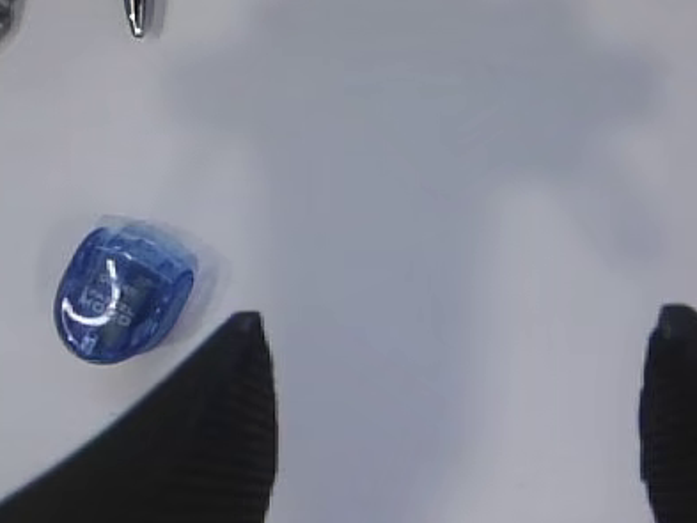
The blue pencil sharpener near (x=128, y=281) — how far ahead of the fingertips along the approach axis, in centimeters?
Roughly 14.2cm ahead of the tips.
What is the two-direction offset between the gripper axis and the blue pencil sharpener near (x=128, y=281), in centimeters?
Shift 10.2cm left and 8.1cm down.
